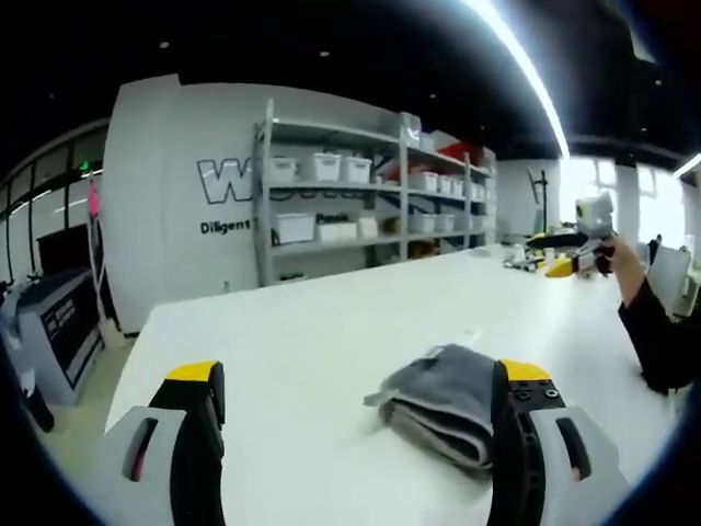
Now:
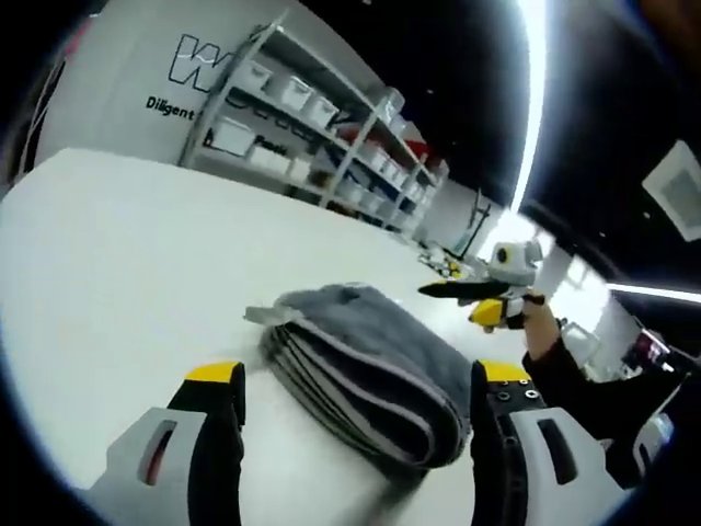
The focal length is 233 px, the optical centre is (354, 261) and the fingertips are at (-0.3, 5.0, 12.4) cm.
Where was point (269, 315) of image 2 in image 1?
[379, 397]
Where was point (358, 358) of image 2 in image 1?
[434, 409]
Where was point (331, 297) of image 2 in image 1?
[418, 368]
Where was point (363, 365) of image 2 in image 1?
[438, 412]
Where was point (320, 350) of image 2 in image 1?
[413, 408]
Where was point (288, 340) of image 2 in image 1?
[394, 407]
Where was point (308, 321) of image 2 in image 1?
[402, 394]
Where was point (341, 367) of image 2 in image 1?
[427, 416]
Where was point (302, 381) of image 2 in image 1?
[408, 430]
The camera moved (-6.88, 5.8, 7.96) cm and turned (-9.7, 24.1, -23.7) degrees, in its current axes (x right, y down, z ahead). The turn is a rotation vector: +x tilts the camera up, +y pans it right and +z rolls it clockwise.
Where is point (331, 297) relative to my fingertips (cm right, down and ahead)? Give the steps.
Match in image 1: (418, 368)
Lens distortion: too large to triangulate
Depth ≈ 21.8 cm
Right of the camera = (x − centre x) × depth ÷ focal length = (331 − 354) × 21.8 ÷ 233 = -2.2 cm
Down from the camera = (y − centre y) × depth ÷ focal length = (297 − 261) × 21.8 ÷ 233 = 3.4 cm
Offset = (right, down, depth) − fingertips = (-2.2, 3.4, 21.8) − (-0.3, 5.0, 12.4) = (-1.9, -1.6, 9.4) cm
Would closing now pinch that exact spot? no
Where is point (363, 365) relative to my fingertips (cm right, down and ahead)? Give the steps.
Match in image 1: (438, 412)
Lens distortion: too large to triangulate
Depth ≈ 14.6 cm
Right of the camera ≈ 0.6 cm
Down from the camera ≈ 7.0 cm
Offset = (right, down, depth) − fingertips = (0.6, 7.0, 14.6) − (-0.3, 5.0, 12.4) = (0.9, 2.0, 2.2) cm
Would closing now pinch that exact spot? no
